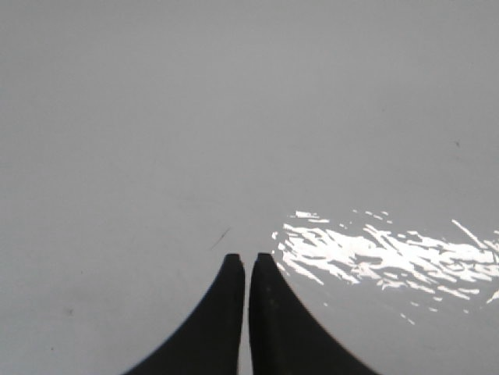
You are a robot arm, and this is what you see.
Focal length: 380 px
- sideways offset of the board near (156, 117) from fingertips: left: 6.5 centimetres
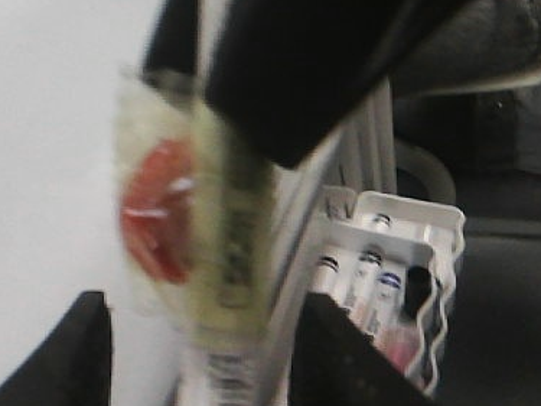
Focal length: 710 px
- sideways offset of the white tray near (397, 285) from fingertips: right: 12.6 centimetres
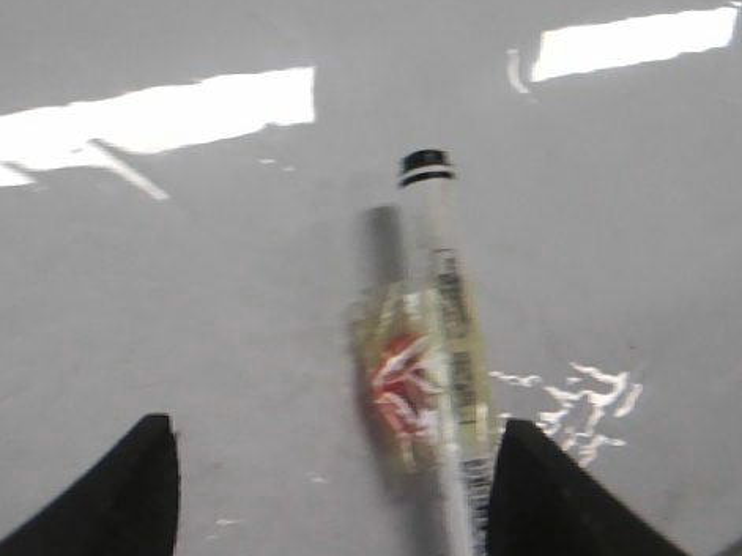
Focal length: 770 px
- sideways offset of the marker near (434, 328) from fingertips: right: 2.4 centimetres
